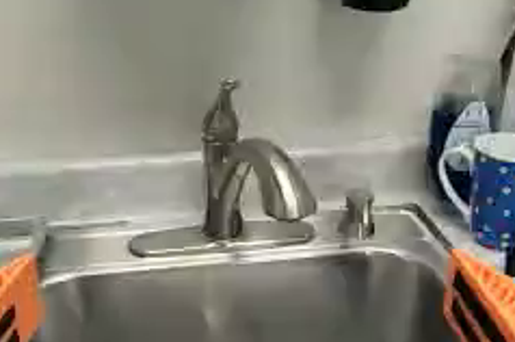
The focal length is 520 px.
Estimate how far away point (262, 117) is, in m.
0.785
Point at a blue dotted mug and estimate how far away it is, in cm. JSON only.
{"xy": [505, 161], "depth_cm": 64.0}
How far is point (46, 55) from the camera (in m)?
0.701
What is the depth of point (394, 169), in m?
0.822
